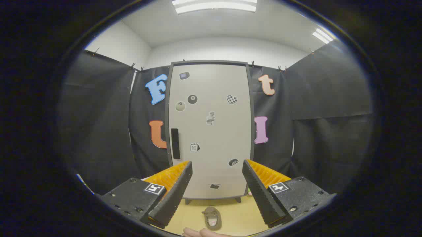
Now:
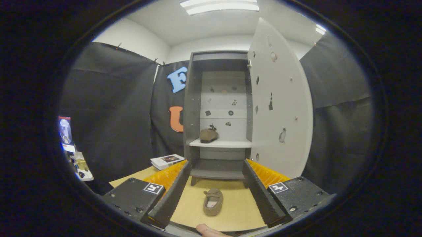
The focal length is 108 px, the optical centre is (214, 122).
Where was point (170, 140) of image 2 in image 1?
[154, 156]
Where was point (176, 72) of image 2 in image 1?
[155, 80]
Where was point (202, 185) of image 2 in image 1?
[196, 203]
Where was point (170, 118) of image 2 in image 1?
[151, 133]
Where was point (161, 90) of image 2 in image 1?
[138, 101]
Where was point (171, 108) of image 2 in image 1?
[151, 123]
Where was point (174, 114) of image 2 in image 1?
[155, 129]
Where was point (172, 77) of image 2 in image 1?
[150, 86]
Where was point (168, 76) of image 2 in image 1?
[147, 85]
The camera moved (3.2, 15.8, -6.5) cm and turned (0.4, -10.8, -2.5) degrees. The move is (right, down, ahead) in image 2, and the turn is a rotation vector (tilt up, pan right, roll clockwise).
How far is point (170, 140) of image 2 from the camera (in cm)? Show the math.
Same point in image 1: (154, 156)
Lens distortion: too large to triangulate
Depth by eye ≈ 106.9 cm
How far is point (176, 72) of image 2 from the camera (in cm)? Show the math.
Same point in image 1: (155, 80)
Lens distortion: too large to triangulate
Depth by eye ≈ 111.9 cm
